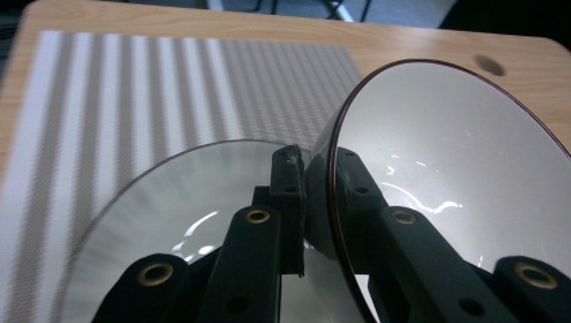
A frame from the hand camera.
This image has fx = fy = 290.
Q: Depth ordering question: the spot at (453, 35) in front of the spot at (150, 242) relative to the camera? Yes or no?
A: No.
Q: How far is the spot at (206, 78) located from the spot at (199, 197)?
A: Around 12.8 centimeters.
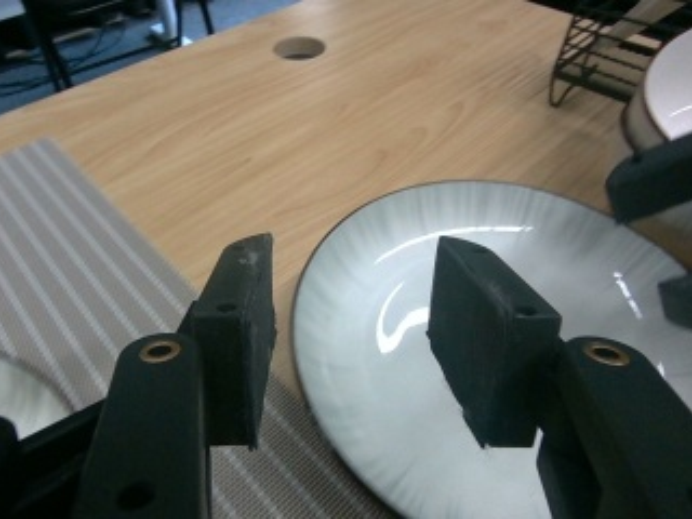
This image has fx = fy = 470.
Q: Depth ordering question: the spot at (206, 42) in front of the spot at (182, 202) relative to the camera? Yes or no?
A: No.
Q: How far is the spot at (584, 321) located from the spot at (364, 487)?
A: Around 14.6 centimeters.
